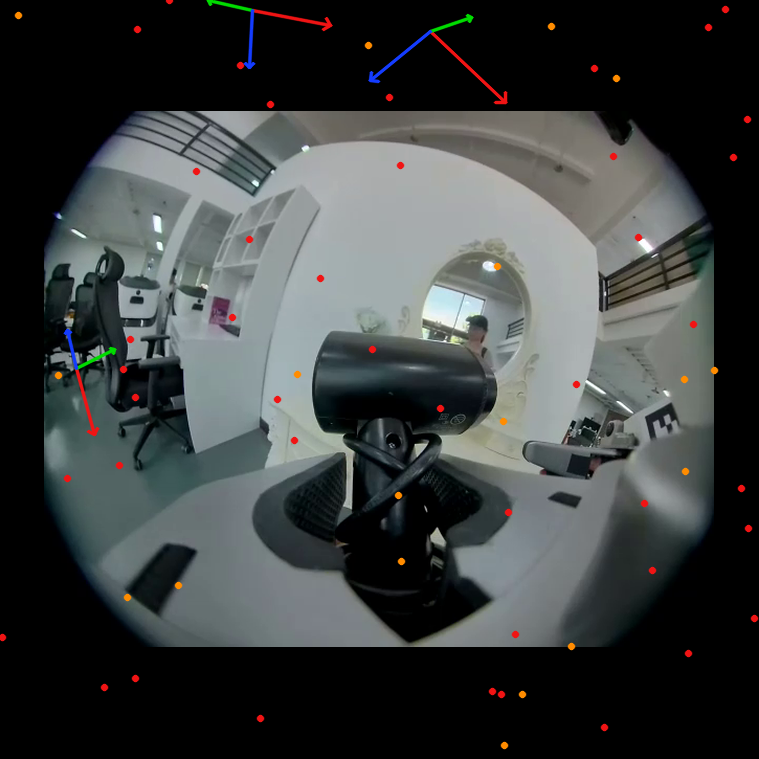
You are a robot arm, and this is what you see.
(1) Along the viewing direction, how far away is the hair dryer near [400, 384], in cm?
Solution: Measured from the camera, the hair dryer near [400, 384] is 10 cm away.
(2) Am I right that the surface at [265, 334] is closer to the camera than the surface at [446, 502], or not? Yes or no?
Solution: No.
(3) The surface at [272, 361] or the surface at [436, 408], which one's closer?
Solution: Between the surface at [436, 408] and the surface at [272, 361], the one that comes first in depth is the surface at [436, 408].
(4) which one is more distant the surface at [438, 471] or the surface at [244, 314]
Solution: Checking the surface at [438, 471] against the surface at [244, 314], the farther from the camera turns out to be the surface at [244, 314].
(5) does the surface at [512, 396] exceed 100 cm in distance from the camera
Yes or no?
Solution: No.
